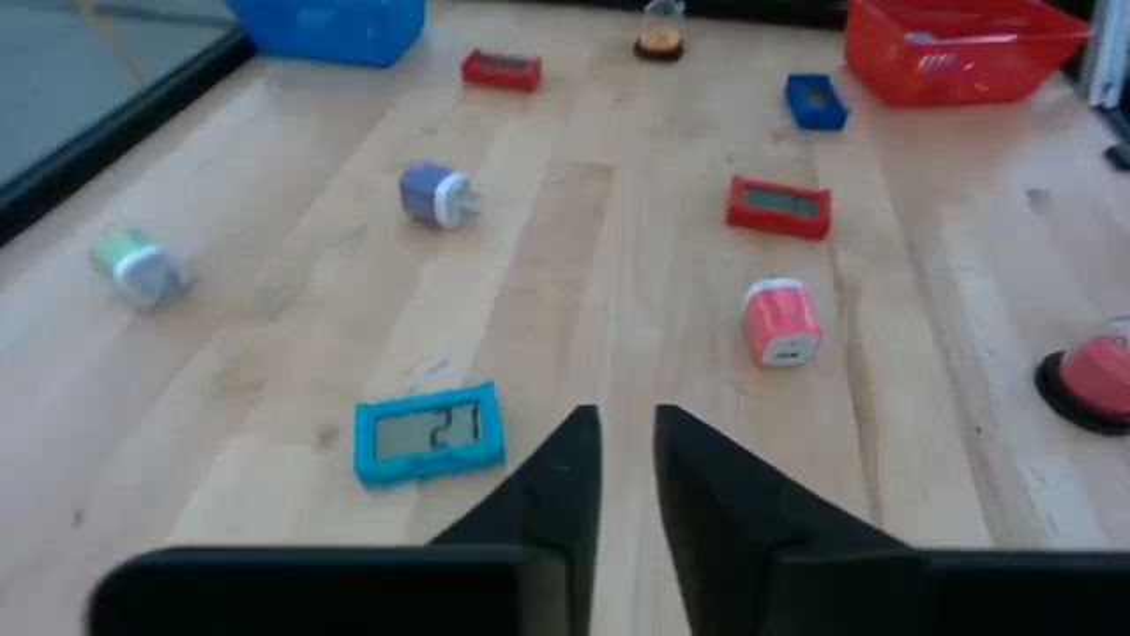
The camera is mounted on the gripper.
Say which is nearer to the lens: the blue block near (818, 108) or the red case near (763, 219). Should be the red case.
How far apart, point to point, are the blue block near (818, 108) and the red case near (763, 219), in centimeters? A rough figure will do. Best guess: 14 centimeters.
